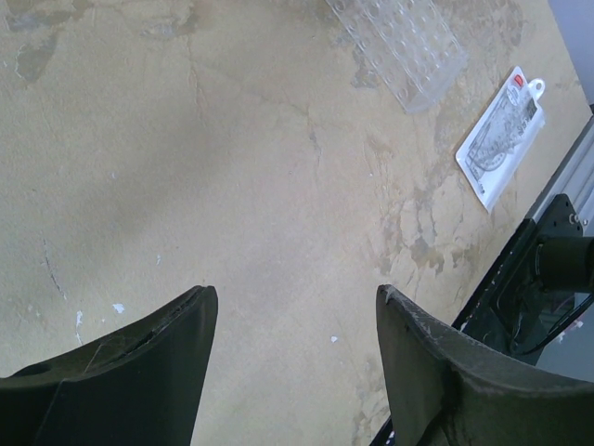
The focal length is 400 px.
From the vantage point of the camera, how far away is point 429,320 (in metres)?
0.104

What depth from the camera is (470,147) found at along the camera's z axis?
41.8cm

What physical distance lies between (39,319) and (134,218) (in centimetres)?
7.6

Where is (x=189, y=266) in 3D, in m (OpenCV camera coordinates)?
(-0.072, 0.029, 0.272)

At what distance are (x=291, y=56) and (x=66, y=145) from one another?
0.177 meters

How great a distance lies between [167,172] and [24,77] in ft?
0.301

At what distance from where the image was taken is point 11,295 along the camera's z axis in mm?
224

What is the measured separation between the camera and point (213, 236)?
0.921 feet

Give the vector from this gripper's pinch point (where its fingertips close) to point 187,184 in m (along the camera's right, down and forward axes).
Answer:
(-0.073, -0.052, 0.126)

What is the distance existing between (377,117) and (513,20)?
270 mm

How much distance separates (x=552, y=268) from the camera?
1.407ft

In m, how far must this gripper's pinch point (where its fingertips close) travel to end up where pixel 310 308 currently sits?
0.174

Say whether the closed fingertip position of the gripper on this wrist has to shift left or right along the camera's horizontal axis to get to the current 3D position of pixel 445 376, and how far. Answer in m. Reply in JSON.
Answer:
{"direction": "right", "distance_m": 0.028}

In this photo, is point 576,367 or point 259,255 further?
point 576,367

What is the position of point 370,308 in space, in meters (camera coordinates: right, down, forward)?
(0.065, 0.075, 0.345)

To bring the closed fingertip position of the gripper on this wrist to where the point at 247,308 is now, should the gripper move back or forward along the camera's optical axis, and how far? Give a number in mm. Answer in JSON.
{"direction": "forward", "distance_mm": 142}

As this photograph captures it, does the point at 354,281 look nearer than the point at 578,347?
Yes

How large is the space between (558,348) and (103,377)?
557 mm

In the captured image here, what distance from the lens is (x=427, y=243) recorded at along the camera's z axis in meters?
0.383

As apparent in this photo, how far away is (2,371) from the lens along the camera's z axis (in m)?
0.220

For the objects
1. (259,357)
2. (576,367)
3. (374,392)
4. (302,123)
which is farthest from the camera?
(576,367)

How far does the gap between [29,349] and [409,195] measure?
0.312 m

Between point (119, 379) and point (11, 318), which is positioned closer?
point (119, 379)

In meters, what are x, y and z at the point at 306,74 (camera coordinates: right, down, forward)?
(0.008, -0.120, 0.325)

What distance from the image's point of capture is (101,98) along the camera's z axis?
9.87 inches

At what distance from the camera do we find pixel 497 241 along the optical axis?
0.438m

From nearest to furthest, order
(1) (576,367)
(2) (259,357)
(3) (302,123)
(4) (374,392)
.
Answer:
(2) (259,357) → (3) (302,123) → (4) (374,392) → (1) (576,367)
